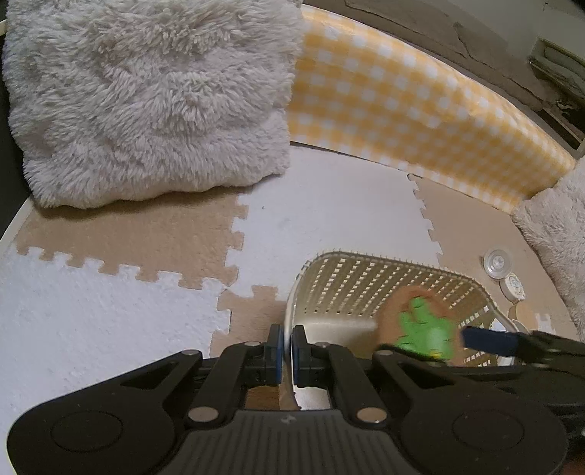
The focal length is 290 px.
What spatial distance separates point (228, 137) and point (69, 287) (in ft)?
0.773

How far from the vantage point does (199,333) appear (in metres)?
0.238

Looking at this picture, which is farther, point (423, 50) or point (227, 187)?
point (423, 50)

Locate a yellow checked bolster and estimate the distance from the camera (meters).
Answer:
[422, 100], 0.378 meters

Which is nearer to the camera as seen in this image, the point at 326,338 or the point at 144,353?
the point at 144,353

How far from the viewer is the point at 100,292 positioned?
0.770ft

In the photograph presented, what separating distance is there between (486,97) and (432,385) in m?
0.504

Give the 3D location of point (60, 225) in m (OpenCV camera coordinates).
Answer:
(-0.287, -0.024, 0.269)

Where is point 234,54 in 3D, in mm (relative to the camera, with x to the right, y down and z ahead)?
(-57, -187, 242)

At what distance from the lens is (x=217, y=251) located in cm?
30.2

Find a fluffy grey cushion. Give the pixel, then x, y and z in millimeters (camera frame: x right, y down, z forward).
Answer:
(153, 93), at (-130, -141, 225)

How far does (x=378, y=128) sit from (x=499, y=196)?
356 mm

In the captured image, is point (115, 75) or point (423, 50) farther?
point (423, 50)

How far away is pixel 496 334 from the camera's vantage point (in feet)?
0.575

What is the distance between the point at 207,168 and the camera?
29.7 centimetres

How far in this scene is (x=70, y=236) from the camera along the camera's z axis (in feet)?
0.866

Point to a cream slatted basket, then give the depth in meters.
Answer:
[383,288], 0.236 meters

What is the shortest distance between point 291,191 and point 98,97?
0.893 ft

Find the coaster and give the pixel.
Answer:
(422, 325)

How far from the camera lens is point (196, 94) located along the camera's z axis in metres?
0.239

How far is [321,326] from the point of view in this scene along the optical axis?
0.257 metres
